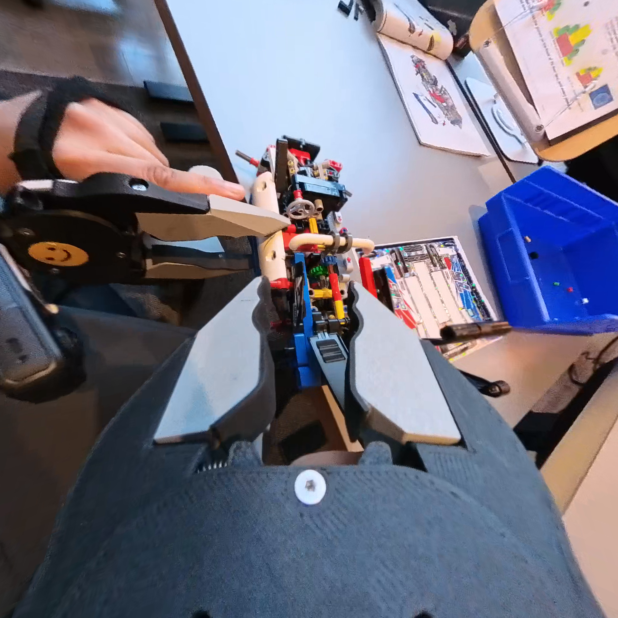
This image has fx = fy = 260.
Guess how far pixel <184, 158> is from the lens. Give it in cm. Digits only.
100.3
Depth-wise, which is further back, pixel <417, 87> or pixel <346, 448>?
pixel <417, 87>
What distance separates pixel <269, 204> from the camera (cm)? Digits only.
19.9
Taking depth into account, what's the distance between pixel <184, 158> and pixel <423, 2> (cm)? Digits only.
86.1
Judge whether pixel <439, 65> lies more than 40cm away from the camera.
Yes
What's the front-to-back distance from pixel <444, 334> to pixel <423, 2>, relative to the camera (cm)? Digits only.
49.3
